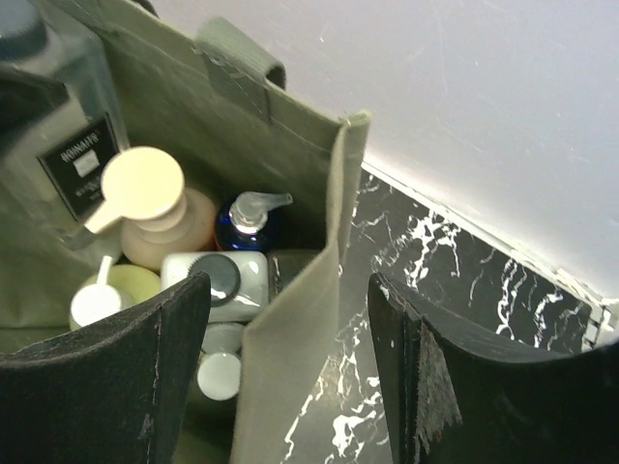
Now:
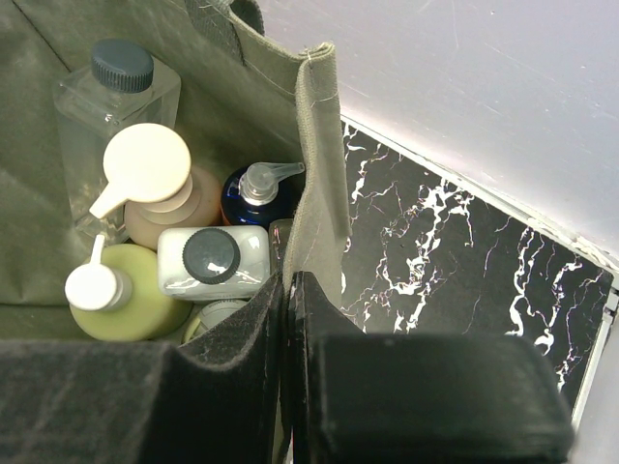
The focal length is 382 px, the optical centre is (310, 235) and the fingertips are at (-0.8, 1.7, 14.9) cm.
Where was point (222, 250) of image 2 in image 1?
[225, 275]
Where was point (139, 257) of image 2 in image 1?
[140, 278]
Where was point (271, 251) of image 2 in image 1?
[269, 277]
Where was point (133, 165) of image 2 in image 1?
[133, 187]
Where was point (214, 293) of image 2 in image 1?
[213, 315]
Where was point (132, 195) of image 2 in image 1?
[127, 213]
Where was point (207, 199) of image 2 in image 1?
[201, 222]
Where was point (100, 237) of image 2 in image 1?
[107, 258]
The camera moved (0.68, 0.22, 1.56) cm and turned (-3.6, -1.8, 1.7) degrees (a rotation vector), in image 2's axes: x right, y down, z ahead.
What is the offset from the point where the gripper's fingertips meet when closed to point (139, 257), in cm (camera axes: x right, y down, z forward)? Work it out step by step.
Match in image 1: (140, 278)
Lens distortion: small
Without the rotation = (140, 278) rotated by (3.6, 1.8, -1.7) degrees = (156, 258)
Parallax in x = 156 - 139 = 17 px
Pixels from centre = 156 - 310 = -154 px
Depth = (focal length * move right - pixels from centre * move ahead) / parallax = (382 * 0.68 - (-154) * 1.56) / 17 = (259.76 - (-240.24)) / 17 = 500 / 17 = 29.4 cm
Right of the camera = (x - centre x) * depth / focal length = (139 - 310) * 29.4 / 382 = -13.2 cm
Down from the camera = (y - centre y) * depth / focal length = (257 - 235) * 29.4 / 382 = 1.7 cm
Offset = (right, down, depth) - fingertips = (-13.2, 1.7, 29.4) - (-0.8, 1.7, 14.9) = (-12.4, 0.0, 14.5) cm
Between the fingers? no
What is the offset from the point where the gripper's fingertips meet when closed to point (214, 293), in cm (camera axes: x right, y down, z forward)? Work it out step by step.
Match in image 1: (213, 315)
Lens distortion: small
Without the rotation = (213, 315) rotated by (3.6, 1.8, -1.7) degrees = (229, 292)
Parallax in x = 229 - 214 = 15 px
Pixels from centre = 229 - 310 = -81 px
Depth = (focal length * move right - pixels from centre * move ahead) / parallax = (382 * 0.68 - (-81) * 1.56) / 15 = (259.76 - (-126.36)) / 15 = 386.12 / 15 = 25.7 cm
Right of the camera = (x - centre x) * depth / focal length = (214 - 310) * 25.7 / 382 = -6.5 cm
Down from the camera = (y - centre y) * depth / focal length = (293 - 235) * 25.7 / 382 = 3.9 cm
Offset = (right, down, depth) - fingertips = (-6.5, 3.9, 25.7) - (-0.8, 1.7, 14.9) = (-5.7, 2.2, 10.8) cm
Between the fingers? no
